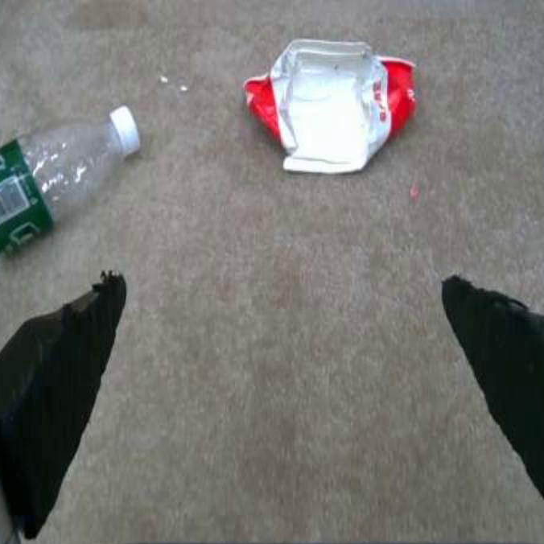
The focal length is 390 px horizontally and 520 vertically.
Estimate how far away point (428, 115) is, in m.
0.372
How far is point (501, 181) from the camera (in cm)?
33.1
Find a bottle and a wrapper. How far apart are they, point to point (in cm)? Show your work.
Bottle: at (22, 193), depth ≈ 32.0 cm
Wrapper: at (331, 105), depth ≈ 34.7 cm
Difference across the image ≈ 26.5 cm
Depth difference = 34.7 − 32.0 = 2.7 cm
Distance = √(difference across the image² + depth difference²) = √(26.5² + 2.7²) = 26.6 cm
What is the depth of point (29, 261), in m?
0.354
